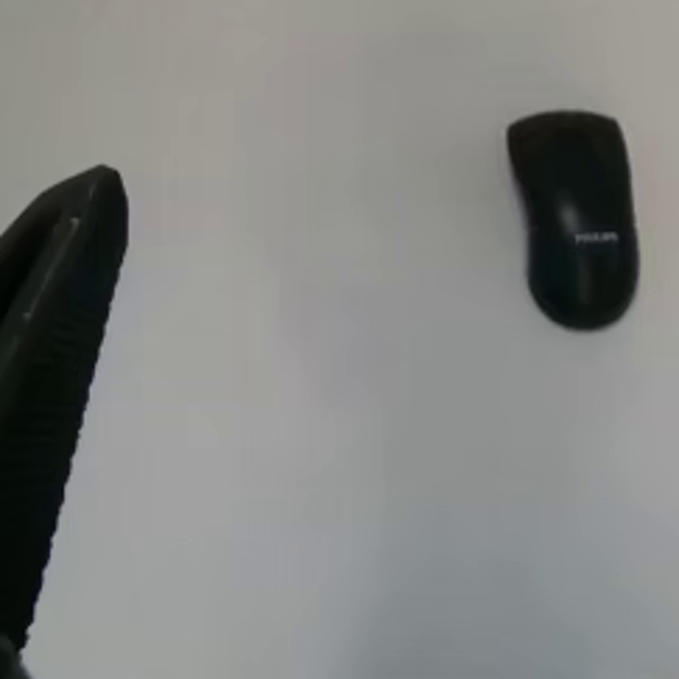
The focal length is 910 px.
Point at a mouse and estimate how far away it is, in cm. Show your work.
Pixel: (574, 222)
Edge pixels: (561, 110), (594, 328)
Span in pixels = sqrt((594 - 561)**2 + (328 - 110)**2) = 220 px
Real span ~ 11.0 cm
Depth = focal length * real span / span in pixels = 910 * 11.0 / 220 = 45.5 cm
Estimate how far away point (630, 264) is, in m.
0.431
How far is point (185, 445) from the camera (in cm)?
40.9
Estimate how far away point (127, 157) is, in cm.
45.5
